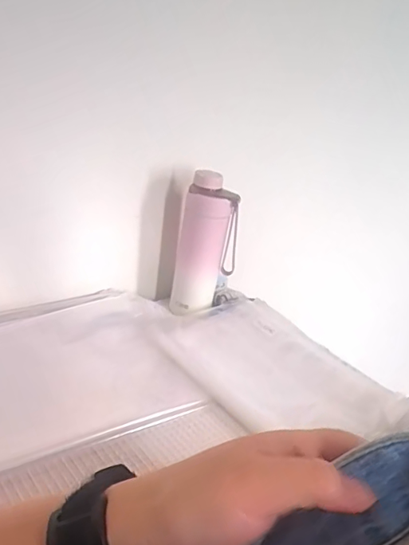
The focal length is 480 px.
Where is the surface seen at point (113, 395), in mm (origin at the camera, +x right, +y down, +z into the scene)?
(-112, 151, 587)

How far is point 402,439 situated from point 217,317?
57.3cm

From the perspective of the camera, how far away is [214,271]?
2.638ft

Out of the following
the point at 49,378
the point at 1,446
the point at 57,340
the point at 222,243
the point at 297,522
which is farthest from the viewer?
the point at 222,243

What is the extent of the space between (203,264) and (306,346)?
218mm

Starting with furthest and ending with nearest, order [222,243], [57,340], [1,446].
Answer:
1. [222,243]
2. [57,340]
3. [1,446]

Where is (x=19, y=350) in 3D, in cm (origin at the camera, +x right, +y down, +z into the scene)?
(-24.7, 10.4, 64.6)

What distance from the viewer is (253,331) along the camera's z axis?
729 mm

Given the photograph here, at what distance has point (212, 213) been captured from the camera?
2.439 feet

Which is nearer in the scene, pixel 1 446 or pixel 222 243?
pixel 1 446

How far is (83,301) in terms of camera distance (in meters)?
0.762

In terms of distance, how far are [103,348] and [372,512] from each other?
0.517 meters

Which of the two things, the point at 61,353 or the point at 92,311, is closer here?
the point at 61,353

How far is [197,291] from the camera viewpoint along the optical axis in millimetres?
828

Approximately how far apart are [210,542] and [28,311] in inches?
23.45

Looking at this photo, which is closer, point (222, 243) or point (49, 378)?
point (49, 378)

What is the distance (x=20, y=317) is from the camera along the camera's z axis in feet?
2.338

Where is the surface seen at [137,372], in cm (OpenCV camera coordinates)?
(-8.8, 13.2, 62.9)

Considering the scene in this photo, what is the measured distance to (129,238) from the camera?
83.9 cm

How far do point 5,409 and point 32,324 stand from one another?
0.169m

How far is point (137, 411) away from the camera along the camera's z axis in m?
0.567

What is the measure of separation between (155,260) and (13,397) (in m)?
0.352

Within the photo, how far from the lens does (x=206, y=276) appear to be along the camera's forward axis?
2.670 ft
